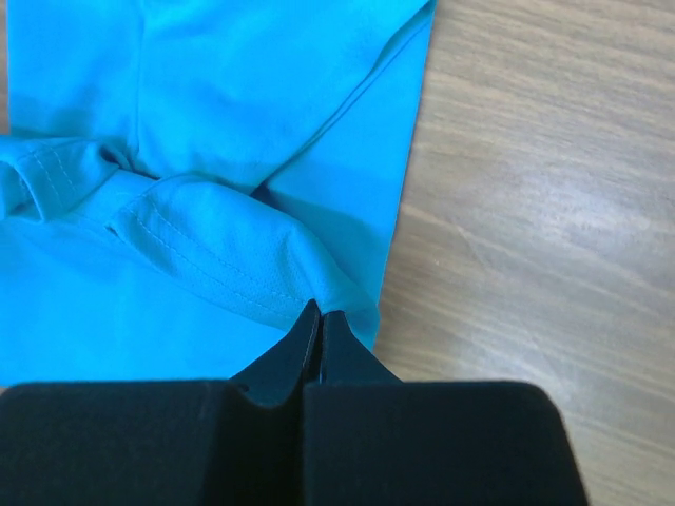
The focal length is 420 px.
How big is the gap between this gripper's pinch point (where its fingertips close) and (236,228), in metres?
0.051

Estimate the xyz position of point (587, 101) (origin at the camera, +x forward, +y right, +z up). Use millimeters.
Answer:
(173, 105, 65)

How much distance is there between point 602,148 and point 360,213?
0.109 metres

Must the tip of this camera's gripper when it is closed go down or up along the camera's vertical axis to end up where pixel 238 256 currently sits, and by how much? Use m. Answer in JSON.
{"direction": "up", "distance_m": 0.019}

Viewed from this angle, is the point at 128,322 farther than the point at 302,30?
Yes

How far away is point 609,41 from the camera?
167mm

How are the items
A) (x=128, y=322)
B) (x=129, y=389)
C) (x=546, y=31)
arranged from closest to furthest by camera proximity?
(x=129, y=389) → (x=546, y=31) → (x=128, y=322)

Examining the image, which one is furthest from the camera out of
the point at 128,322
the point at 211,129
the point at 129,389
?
the point at 128,322

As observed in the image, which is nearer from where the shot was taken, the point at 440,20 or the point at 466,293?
the point at 440,20

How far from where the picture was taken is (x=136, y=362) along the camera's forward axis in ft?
0.786

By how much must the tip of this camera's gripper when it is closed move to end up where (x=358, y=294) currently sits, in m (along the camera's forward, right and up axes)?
(0.024, 0.013, 0.003)

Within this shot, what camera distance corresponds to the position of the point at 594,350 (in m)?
0.194

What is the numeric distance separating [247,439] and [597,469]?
0.761ft

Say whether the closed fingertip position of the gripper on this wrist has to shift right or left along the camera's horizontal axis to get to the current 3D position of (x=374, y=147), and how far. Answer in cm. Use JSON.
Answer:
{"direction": "right", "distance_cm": 2.2}

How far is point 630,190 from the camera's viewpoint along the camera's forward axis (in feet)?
0.581

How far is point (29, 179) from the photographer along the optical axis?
7.04 inches

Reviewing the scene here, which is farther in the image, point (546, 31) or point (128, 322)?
point (128, 322)

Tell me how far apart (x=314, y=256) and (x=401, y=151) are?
0.235ft

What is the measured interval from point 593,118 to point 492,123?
4.1 centimetres

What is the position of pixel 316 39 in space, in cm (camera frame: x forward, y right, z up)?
(18.5, -1.1, 9.7)

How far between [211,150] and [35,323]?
6.33 inches

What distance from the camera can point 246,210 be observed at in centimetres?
17.2

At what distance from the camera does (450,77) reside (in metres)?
0.182

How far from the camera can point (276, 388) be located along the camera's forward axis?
75 mm

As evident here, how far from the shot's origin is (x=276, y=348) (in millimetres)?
100

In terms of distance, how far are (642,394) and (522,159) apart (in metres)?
0.126

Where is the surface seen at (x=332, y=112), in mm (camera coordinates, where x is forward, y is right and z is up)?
(191, -4, 66)
